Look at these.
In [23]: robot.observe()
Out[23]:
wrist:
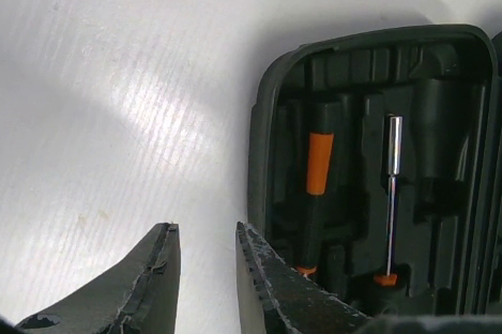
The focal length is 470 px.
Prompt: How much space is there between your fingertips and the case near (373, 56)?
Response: About 16.2 centimeters.

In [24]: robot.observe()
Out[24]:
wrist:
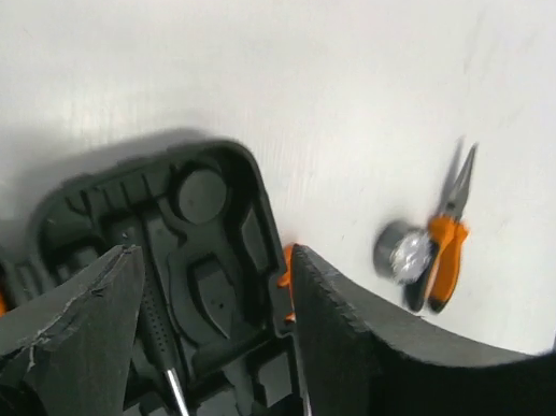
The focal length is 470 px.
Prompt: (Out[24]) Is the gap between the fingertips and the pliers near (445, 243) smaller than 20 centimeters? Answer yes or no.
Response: No.

